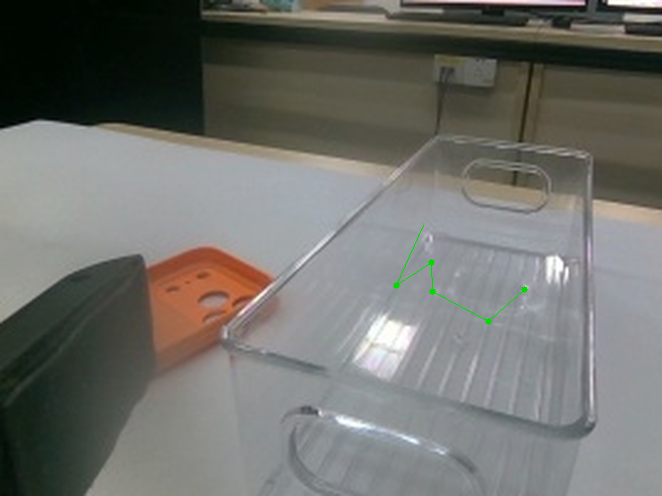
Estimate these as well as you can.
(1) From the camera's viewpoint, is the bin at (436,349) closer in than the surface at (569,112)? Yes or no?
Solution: yes
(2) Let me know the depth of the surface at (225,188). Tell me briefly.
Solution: Looks like 18.5 in.
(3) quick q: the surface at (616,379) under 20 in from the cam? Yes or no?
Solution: yes
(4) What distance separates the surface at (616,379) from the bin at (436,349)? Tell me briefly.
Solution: About 3.3 in.
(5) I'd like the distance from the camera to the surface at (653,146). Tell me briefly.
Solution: 53.5 in from the camera.
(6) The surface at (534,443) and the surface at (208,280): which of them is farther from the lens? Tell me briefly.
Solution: Farther: the surface at (208,280)
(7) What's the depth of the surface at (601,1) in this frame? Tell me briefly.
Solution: 60.3 in or so.
